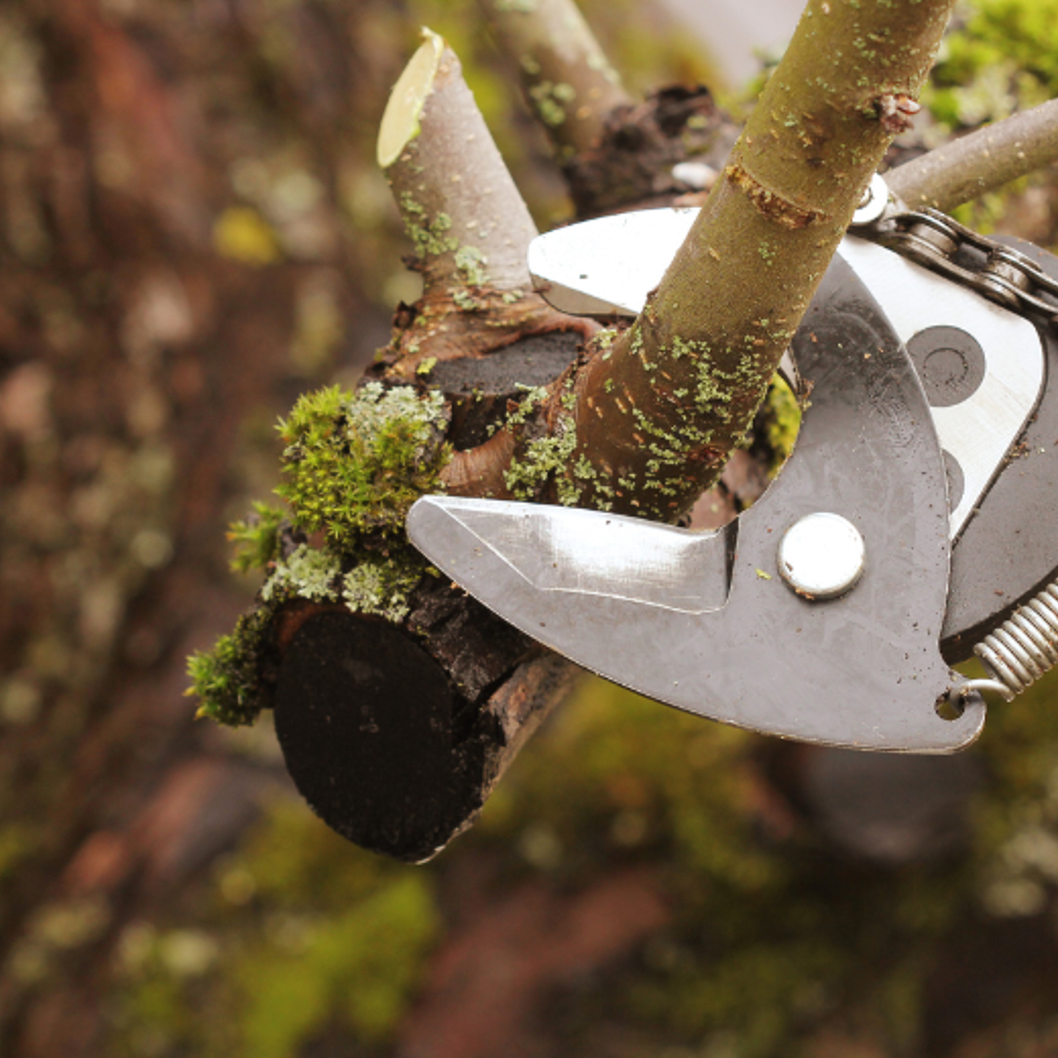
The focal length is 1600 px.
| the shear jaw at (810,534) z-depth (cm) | 23.2 |
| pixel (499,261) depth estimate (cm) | 27.6 |
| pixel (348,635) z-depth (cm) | 25.0 |
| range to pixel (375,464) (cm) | 25.1 |
